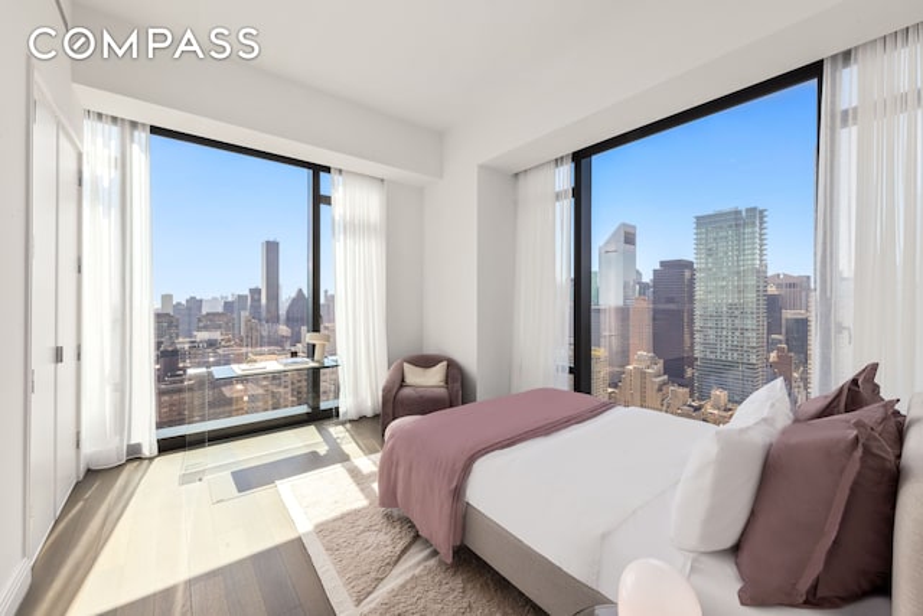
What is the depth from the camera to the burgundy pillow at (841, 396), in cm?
144.5
